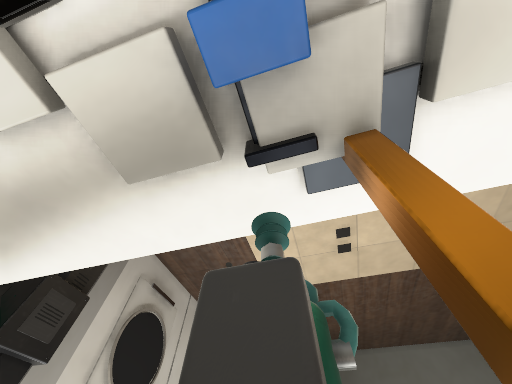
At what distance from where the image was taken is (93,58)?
131 millimetres

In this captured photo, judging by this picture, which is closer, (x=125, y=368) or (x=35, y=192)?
(x=35, y=192)

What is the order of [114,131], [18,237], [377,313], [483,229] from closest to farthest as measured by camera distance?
[483,229], [114,131], [18,237], [377,313]

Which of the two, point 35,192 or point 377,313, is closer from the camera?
point 35,192

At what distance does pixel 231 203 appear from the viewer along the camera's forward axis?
225 mm

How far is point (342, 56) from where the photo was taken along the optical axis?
129mm

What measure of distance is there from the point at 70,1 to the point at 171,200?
160mm

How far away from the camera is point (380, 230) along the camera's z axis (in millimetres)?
1522

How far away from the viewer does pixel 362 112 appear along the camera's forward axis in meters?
0.148

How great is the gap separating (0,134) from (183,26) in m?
0.190

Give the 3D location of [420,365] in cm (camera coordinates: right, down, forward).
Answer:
(206.0, 217.3, 263.2)

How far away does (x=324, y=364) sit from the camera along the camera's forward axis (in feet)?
0.210

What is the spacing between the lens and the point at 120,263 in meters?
1.478

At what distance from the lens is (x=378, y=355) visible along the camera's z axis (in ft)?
9.243

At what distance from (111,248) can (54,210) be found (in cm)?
7.4

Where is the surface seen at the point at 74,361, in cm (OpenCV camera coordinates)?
(-89.3, 83.4, 103.4)

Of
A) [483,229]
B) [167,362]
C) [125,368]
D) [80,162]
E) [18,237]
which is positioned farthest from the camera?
[167,362]

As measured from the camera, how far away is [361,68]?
132 millimetres

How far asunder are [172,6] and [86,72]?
0.069m

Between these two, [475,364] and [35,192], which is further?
[475,364]

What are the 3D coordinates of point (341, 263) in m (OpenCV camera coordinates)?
(0.713, 0.597, 1.753)

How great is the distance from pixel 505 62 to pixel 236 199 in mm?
216

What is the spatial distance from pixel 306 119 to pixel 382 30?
0.205ft
